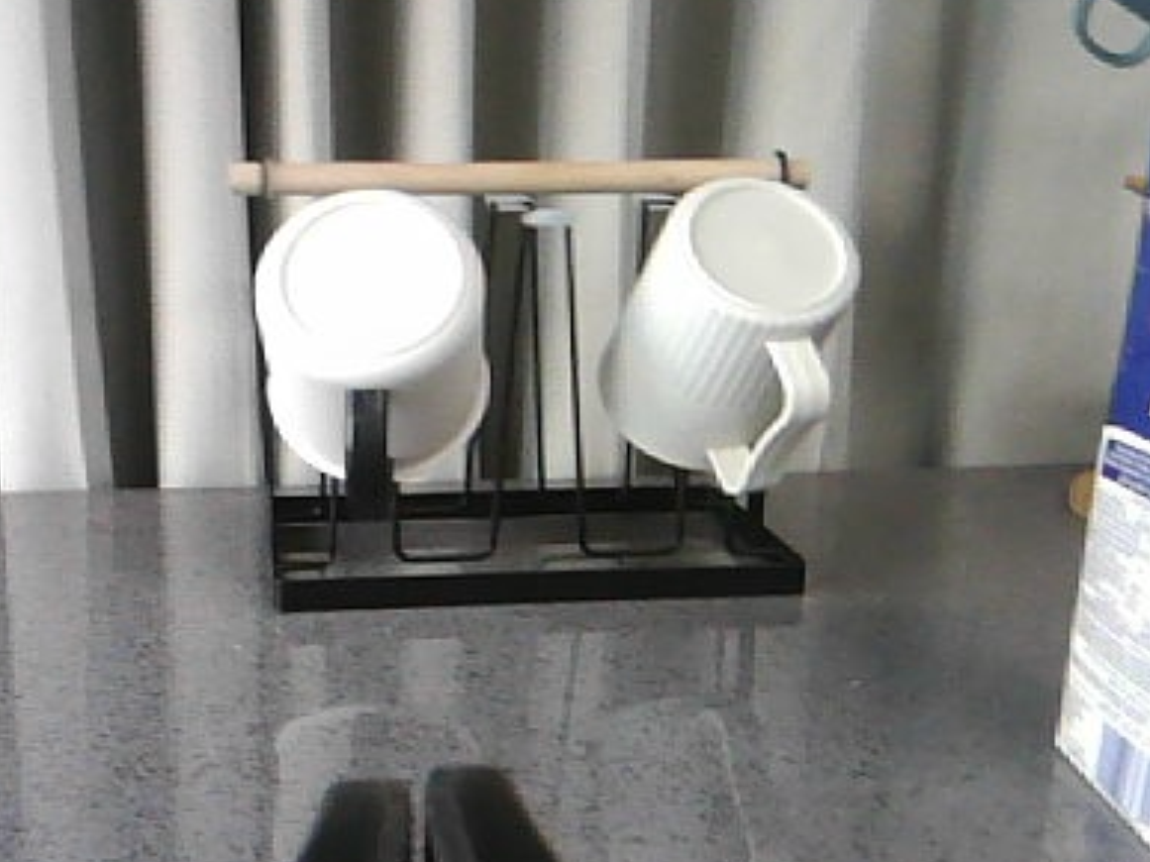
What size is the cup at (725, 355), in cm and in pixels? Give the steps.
Real size ~ 11.7 cm
Opposite edges: (672, 463), (805, 197)
Size in pixels = sqrt((805 - 672)**2 + (463 - 197)**2) = 297 px
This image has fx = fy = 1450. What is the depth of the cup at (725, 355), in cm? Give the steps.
Depth = focal length * real size / size in pixels = 1450 * 11.7 / 297 = 57.1 cm
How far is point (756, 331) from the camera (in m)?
0.54
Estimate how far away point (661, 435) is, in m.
0.60
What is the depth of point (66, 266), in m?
0.73
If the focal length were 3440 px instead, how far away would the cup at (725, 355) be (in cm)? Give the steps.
Depth = focal length * real size / size in pixels = 3440 * 11.7 / 297 = 135.5 cm
